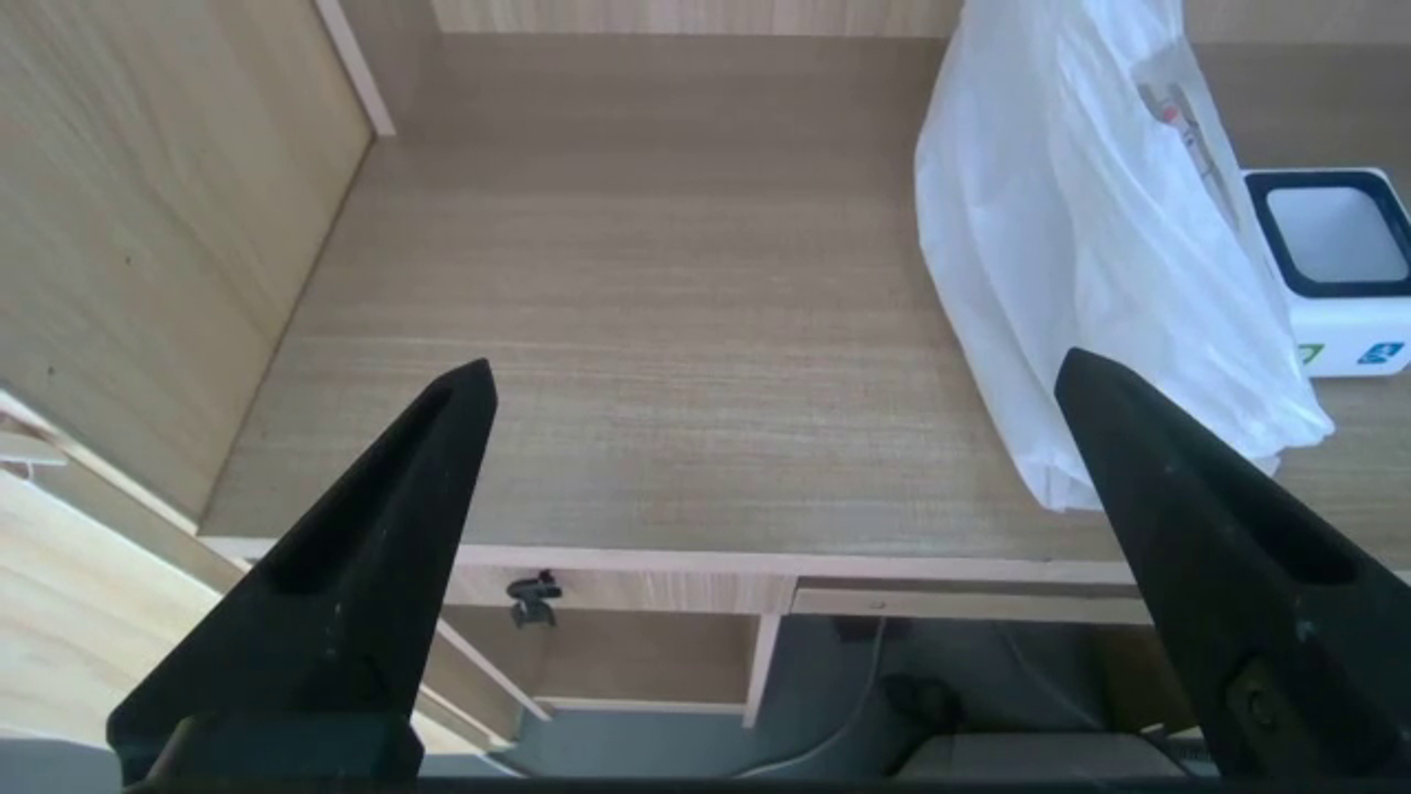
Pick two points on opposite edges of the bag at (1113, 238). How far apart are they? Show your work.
Real size ≈ 16.9 cm
Opposite edges: (943, 300), (1244, 191)
Apparent size = √((1244 - 943)² + (300 - 191)²) = 320 px
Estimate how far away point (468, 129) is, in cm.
52.9
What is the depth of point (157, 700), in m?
0.066
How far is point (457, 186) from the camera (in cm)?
49.5
